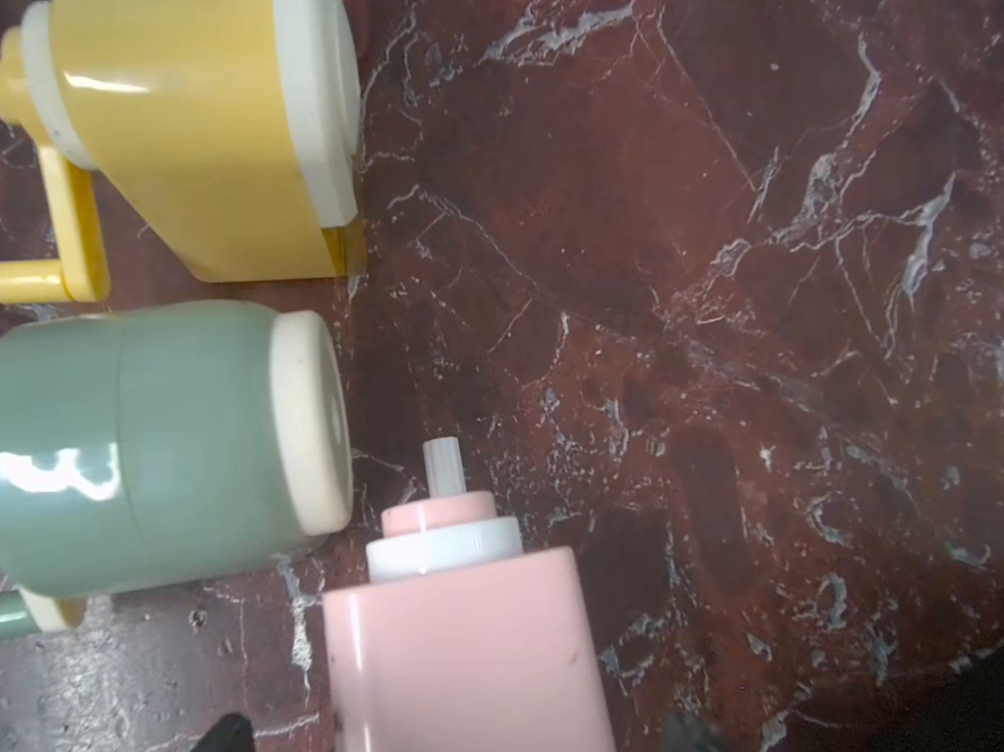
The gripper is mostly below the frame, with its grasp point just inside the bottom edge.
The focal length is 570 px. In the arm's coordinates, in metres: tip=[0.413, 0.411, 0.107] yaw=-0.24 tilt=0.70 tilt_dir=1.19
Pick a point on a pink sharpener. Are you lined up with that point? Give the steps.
Pink sharpener: at (473, 647)
Going straight down, the gripper lands at: (452, 725)
Error right in the image: about 0.004 m
Error up in the image: about 0.012 m
Image right, in the arm's axes = (cos(yaw), sin(yaw)) = (cos(-0.24), sin(-0.24)) = (0.971, -0.238)
Image up, in the arm's axes = (-sin(yaw), cos(yaw)) = (0.238, 0.971)
Move = error right * image right + error up * image up = 0.004 * (0.971, -0.238) + 0.012 * (0.238, 0.971) = (0.007, 0.011) m
Goal = tip + move = (0.413, 0.411) + (0.007, 0.011) = (0.420, 0.422) m
Length of the move = sqrt(0.007^2 + 0.011^2) = 0.013 m
Lined up (within 0.02 m)? 0.013 < 0.02, so yes
